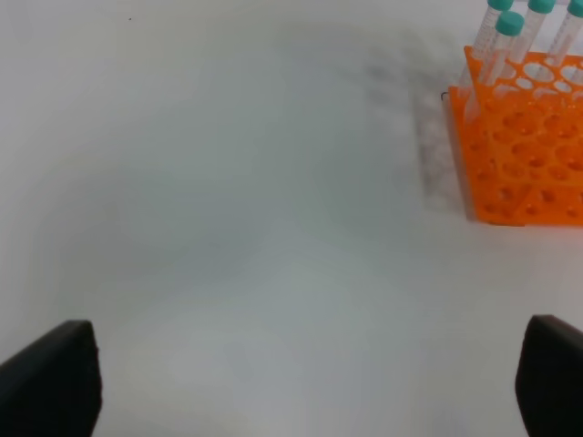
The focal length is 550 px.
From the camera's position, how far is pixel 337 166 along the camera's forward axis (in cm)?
50.2

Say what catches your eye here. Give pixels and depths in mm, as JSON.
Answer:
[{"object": "rack", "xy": [524, 155], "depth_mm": 459}]

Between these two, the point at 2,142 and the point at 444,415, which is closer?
the point at 444,415

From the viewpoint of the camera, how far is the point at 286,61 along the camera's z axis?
586 millimetres

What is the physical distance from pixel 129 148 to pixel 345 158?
0.19m

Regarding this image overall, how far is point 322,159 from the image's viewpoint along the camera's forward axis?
1.655ft

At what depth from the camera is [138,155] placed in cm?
48.3

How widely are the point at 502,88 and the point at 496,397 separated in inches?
11.07

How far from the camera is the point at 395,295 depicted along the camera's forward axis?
424 millimetres

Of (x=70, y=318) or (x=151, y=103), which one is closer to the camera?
(x=70, y=318)

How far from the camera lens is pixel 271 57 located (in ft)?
1.93

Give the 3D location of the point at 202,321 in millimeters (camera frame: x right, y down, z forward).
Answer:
(-67, 71, 393)

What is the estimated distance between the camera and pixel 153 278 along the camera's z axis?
0.41 m

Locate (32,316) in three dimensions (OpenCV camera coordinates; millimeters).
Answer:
(-181, 65, 381)

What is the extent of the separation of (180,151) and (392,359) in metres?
0.25

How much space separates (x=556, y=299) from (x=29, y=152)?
1.465ft

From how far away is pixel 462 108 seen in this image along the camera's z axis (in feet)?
1.77
